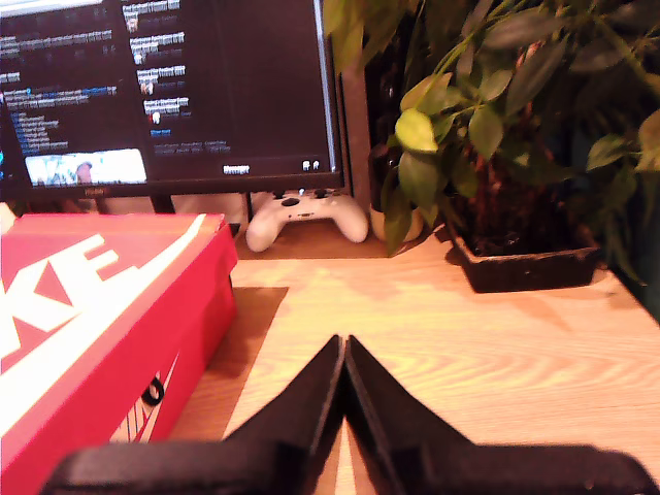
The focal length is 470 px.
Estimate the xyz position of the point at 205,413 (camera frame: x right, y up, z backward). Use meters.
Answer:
(-0.103, -0.132, -0.373)

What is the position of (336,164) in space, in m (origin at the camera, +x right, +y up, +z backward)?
(0.001, 0.082, -0.461)

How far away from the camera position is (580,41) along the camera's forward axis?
35.7cm

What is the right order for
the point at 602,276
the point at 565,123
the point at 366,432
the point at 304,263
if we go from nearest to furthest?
the point at 366,432 < the point at 565,123 < the point at 602,276 < the point at 304,263

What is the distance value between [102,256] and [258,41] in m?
0.234

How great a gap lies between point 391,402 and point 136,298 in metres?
0.278

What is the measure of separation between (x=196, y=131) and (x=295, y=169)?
0.108 metres

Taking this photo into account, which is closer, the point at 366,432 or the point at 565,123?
the point at 366,432

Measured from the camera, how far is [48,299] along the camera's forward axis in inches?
13.23

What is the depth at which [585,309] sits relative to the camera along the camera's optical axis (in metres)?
0.429

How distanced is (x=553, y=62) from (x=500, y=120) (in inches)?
2.15

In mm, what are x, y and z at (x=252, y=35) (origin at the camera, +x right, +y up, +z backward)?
(-76, 193, -429)

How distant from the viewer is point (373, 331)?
43.7cm

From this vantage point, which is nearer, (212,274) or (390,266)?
(212,274)

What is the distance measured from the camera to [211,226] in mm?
419

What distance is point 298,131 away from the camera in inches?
17.90

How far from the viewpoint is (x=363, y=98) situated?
53.4 centimetres

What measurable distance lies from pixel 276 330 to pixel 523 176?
0.275 m

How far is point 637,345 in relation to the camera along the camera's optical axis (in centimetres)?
38.2

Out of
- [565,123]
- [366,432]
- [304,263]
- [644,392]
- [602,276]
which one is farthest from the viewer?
[304,263]

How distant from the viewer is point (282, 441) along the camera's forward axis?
7.9 centimetres

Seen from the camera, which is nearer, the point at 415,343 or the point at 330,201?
the point at 415,343

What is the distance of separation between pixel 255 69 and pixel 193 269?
20.0 centimetres
